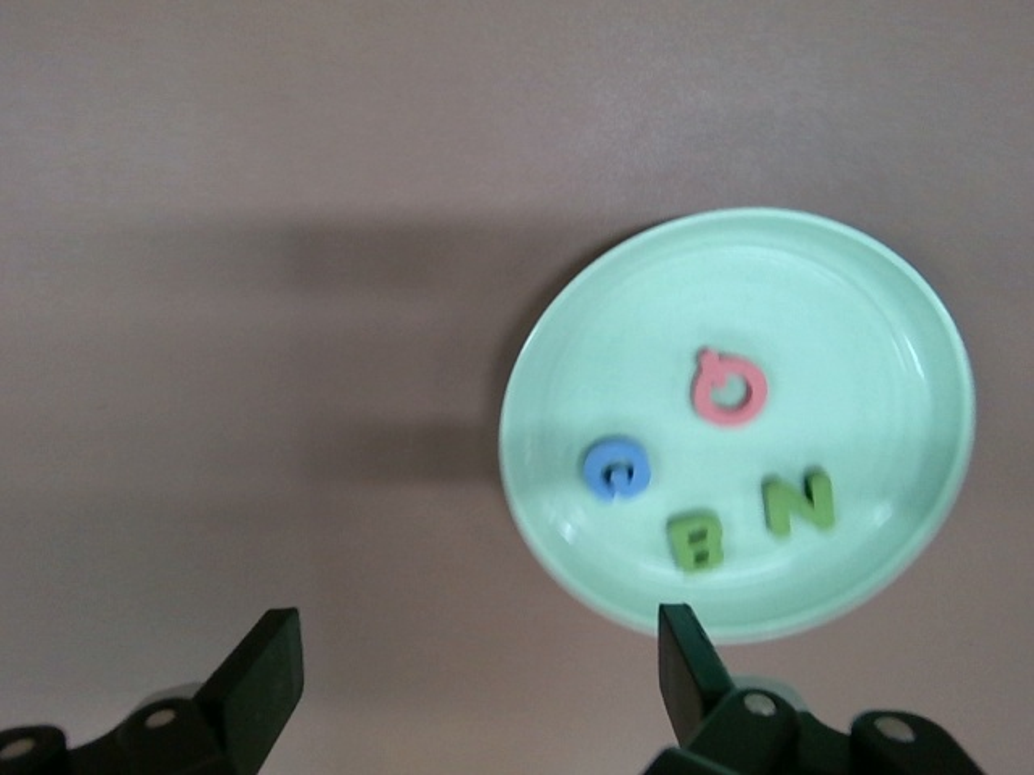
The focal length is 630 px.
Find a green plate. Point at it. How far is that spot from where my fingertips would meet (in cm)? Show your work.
Where the fingertips would meet: pixel (479, 617), depth ~ 16.4 cm
Green plate: pixel (766, 496), depth ~ 29.1 cm
Forward = object depth - fingertip depth = 29.1 - 16.4 = 12.7 cm
Right of the fingertips ~ 12.6 cm
Down from the fingertips ~ -1.0 cm
Distance = sqrt(forward**2 + right**2 + down**2) = sqrt(12.7**2 + 12.6**2 + (-1.0)**2) = 17.9 cm
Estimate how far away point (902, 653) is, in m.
0.32
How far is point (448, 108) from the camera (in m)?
0.26
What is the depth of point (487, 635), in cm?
33.2
